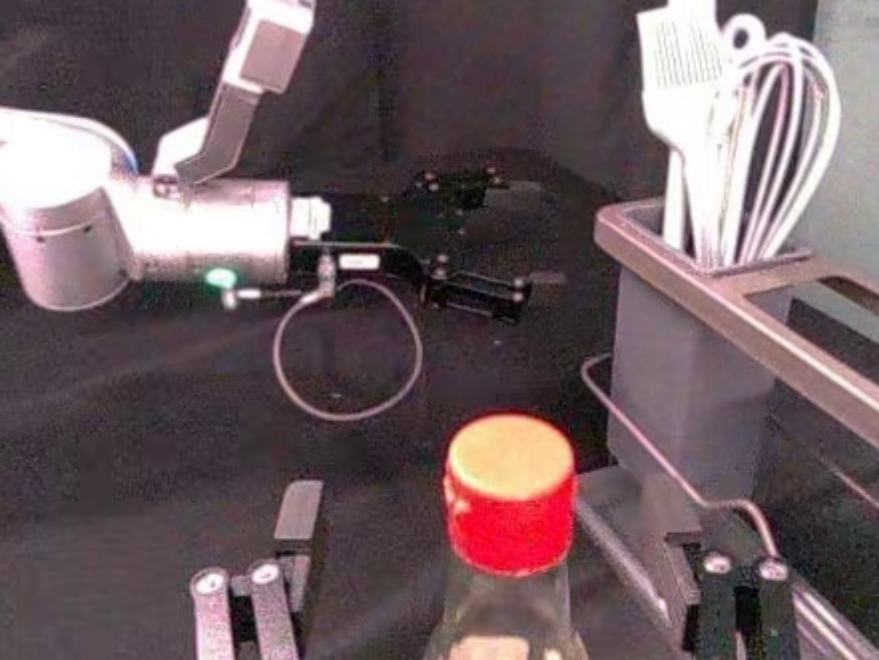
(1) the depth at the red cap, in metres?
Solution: 0.171
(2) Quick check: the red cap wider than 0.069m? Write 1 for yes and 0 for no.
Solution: 0
